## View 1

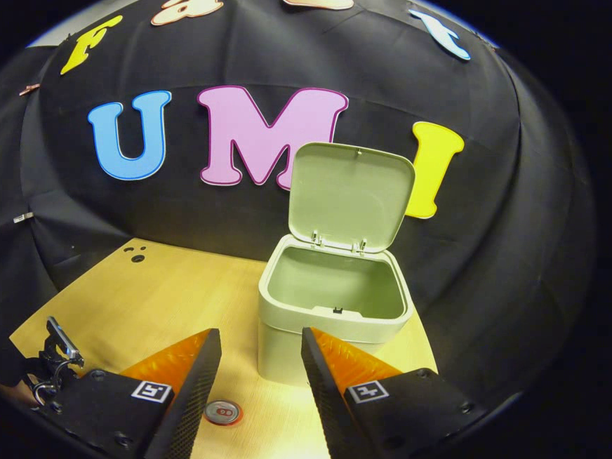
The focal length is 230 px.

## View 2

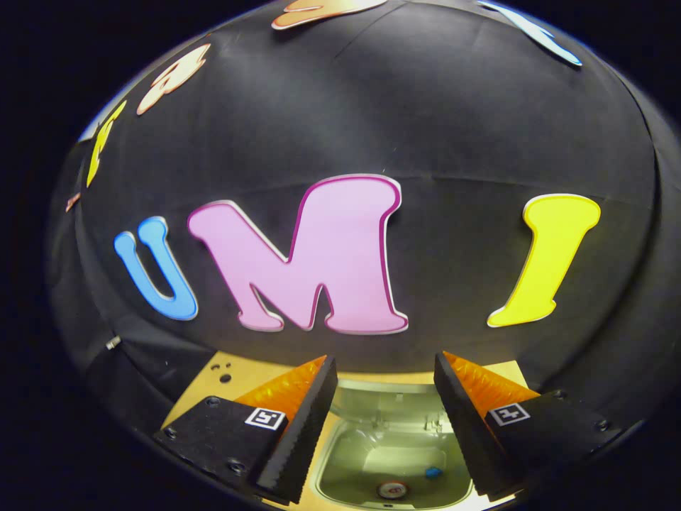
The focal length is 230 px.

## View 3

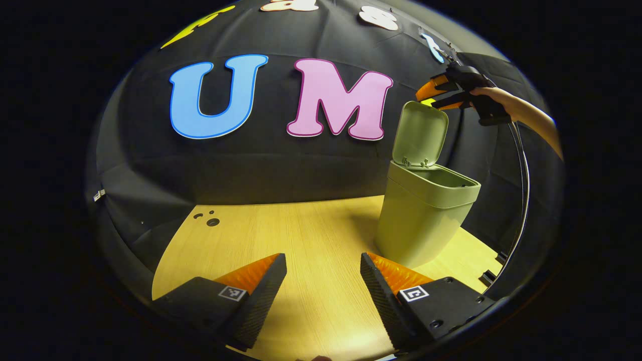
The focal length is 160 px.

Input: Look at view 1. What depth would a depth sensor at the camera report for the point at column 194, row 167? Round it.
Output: 20in
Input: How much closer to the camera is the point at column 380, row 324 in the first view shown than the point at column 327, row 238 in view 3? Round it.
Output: 9in
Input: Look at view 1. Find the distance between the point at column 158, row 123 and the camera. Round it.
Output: 17in
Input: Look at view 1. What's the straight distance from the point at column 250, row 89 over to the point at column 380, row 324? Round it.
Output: 22in
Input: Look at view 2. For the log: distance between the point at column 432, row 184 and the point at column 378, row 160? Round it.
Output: 3in
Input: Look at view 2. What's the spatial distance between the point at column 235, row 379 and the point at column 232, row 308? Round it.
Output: 17in
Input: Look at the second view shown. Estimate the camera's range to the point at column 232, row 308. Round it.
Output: 17in
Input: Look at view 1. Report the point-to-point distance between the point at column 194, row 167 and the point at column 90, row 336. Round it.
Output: 22in
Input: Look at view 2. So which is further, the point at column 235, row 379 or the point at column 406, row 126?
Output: the point at column 235, row 379
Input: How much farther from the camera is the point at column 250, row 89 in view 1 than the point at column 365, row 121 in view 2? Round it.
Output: 7in
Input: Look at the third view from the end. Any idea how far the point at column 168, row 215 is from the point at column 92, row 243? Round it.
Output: 18in
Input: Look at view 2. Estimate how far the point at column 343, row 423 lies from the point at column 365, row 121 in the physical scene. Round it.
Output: 18in
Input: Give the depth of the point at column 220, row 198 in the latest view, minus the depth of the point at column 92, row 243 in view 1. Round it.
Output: -4in
